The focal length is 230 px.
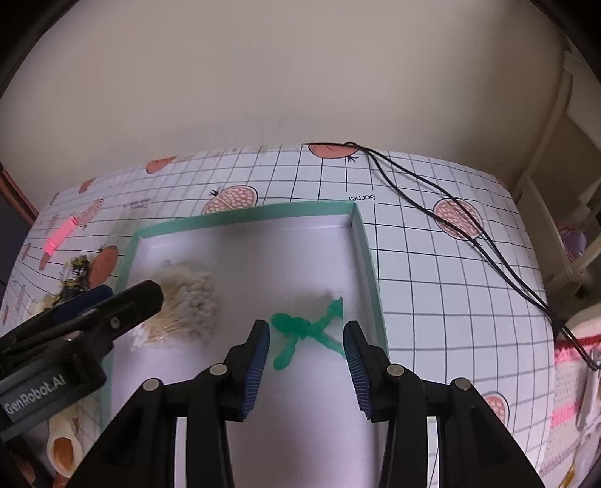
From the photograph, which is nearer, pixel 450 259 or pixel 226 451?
pixel 226 451

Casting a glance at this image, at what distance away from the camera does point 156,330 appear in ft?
0.473

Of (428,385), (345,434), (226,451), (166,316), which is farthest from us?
(166,316)

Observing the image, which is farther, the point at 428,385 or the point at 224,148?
the point at 224,148

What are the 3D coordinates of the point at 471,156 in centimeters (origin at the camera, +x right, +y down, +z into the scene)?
(26.1, -14.1, 27.1)

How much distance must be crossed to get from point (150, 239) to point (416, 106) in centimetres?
37.0

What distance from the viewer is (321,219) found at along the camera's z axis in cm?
20.9

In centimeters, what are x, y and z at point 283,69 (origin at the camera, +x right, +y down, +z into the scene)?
(-2.4, -24.1, 25.5)

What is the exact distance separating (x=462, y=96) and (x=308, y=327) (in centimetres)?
33.8

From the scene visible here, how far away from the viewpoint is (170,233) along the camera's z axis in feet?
0.727

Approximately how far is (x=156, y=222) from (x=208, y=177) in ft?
0.290

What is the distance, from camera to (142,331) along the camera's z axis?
0.473 ft

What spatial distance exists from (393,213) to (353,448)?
21.0cm

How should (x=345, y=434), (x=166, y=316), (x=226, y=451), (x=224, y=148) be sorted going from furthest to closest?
(x=224, y=148), (x=166, y=316), (x=345, y=434), (x=226, y=451)

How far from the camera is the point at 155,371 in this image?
14.9cm

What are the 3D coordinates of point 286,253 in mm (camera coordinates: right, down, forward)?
(-12, 8, 201)

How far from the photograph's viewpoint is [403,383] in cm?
6.3

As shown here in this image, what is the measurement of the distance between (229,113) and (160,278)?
270 millimetres

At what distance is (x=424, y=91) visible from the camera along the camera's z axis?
0.229 metres

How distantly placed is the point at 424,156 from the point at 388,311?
22.9 cm

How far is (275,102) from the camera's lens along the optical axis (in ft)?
0.962

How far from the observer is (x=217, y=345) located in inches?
6.34
